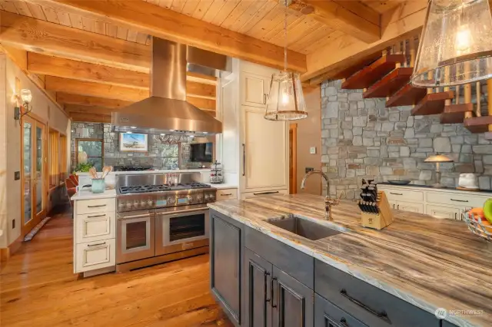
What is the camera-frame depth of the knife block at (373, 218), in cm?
130.6
